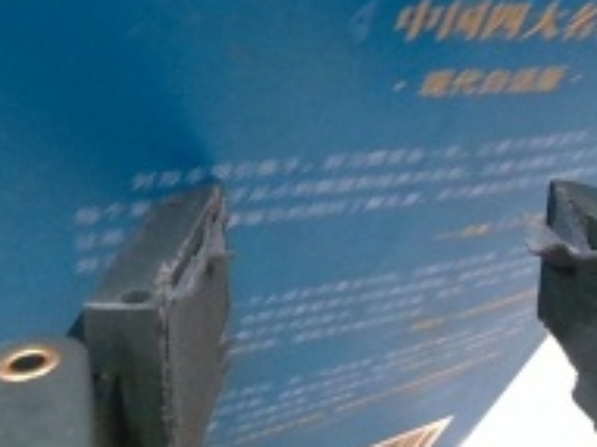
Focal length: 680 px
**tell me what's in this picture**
two dark, worn gripper fingers are in front of a blue printed surface with blurry white and gold chinese text.

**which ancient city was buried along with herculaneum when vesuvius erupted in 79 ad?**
pompeii

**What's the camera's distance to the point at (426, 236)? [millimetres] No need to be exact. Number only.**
149

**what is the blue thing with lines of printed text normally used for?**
it's normally used for giving people printed information to read.

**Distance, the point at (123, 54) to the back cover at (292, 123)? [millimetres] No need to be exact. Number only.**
30

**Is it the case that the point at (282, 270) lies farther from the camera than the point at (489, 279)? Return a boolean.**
False

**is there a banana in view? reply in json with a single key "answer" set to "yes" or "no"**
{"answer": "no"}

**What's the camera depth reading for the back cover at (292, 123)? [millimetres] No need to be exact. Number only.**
108

